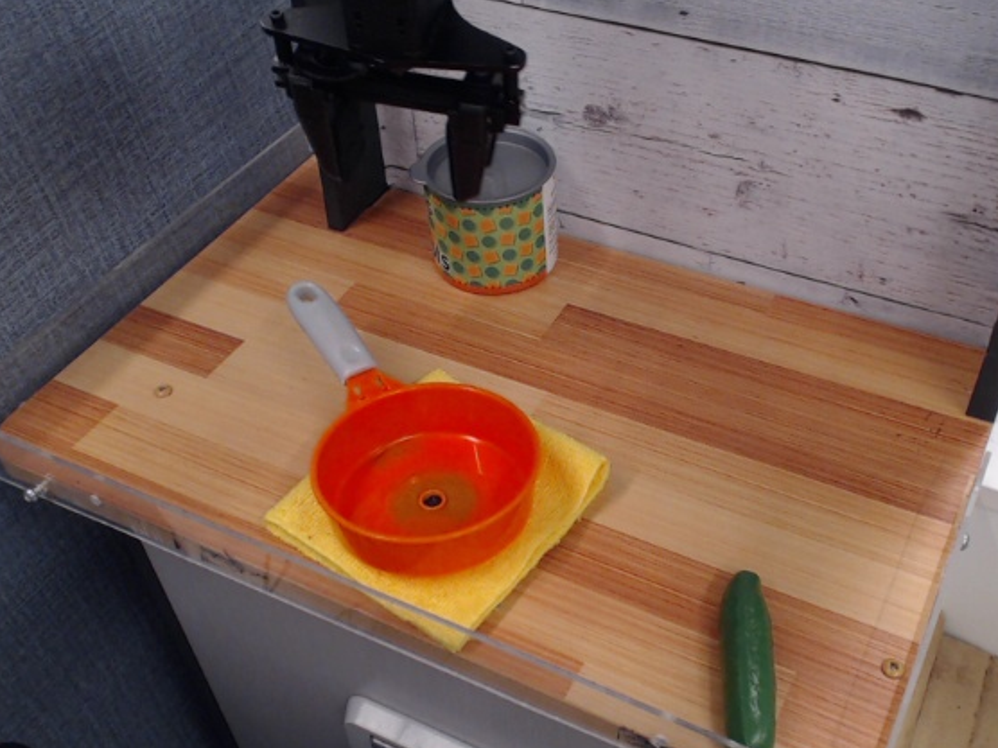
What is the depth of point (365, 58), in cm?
40.8
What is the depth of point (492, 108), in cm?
42.4
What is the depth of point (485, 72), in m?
0.408
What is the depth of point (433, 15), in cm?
41.3
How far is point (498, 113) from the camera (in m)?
0.425
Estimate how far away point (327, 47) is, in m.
0.412
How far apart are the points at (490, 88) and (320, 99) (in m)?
0.068
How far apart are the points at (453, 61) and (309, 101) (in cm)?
6.3
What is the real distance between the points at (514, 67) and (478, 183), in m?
0.057
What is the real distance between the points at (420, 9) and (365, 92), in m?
0.048
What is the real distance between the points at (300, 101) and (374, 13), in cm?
5.6
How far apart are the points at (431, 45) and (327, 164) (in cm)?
7.4
